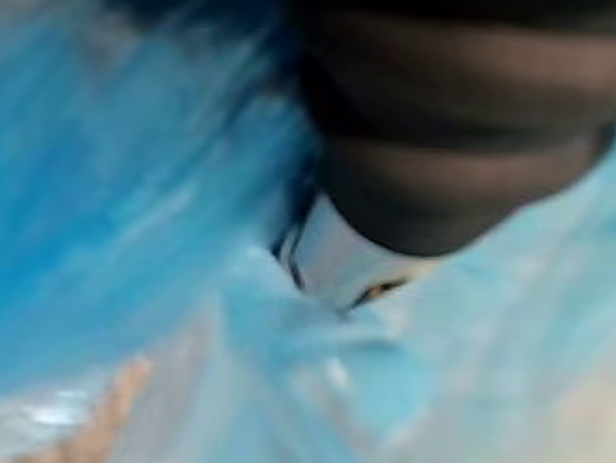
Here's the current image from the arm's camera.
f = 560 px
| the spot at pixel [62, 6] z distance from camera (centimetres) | 6.6 |
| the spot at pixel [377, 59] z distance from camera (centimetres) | 6.0 |
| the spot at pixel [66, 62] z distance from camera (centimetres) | 6.7 |
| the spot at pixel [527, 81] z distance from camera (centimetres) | 5.4 |
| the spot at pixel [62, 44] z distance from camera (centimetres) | 6.7 |
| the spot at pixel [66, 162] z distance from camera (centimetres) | 6.9 |
